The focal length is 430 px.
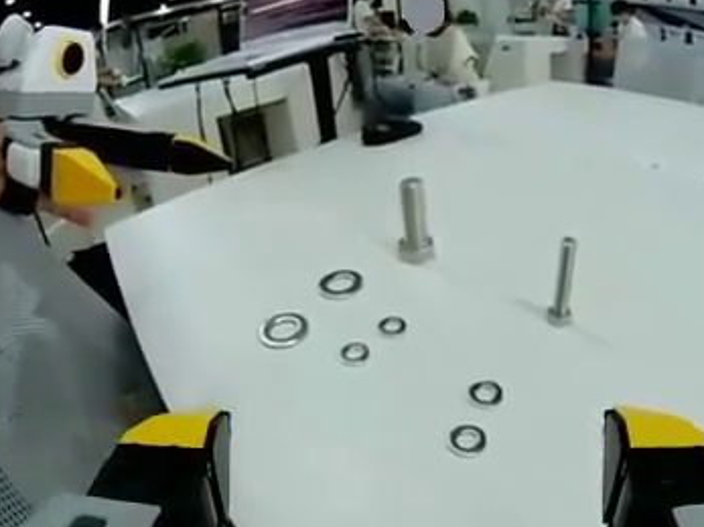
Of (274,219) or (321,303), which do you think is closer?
(321,303)

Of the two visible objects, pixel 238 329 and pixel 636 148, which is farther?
pixel 636 148

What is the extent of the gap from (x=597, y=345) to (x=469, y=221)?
0.636 feet

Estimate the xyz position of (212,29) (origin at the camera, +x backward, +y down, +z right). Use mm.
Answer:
(-4684, -2930, -1854)

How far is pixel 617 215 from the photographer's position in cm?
36.8

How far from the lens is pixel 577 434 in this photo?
186 mm

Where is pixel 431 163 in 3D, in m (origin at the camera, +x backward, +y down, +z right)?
(-0.561, -0.135, 0.106)

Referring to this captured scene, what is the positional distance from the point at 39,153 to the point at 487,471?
278 mm

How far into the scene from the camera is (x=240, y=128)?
81.63 inches

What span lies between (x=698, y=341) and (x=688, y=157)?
17.18 inches

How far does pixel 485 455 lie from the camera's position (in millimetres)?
190

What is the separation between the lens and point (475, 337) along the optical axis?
264mm

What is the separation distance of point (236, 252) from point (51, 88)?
234 millimetres

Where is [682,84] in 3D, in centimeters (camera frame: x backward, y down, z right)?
(-78.0, -44.3, 83.9)

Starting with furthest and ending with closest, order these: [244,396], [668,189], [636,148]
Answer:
1. [636,148]
2. [668,189]
3. [244,396]

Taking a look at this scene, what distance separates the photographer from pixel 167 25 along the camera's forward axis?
14.610 feet

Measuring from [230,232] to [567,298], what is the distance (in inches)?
13.34

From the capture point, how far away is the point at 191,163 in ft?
0.952

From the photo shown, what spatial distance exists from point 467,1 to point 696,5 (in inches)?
112.52

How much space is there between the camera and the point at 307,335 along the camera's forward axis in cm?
29.1

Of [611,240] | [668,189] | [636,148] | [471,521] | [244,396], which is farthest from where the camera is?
[636,148]

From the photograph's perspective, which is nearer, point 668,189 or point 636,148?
point 668,189

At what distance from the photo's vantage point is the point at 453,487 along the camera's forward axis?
178 mm
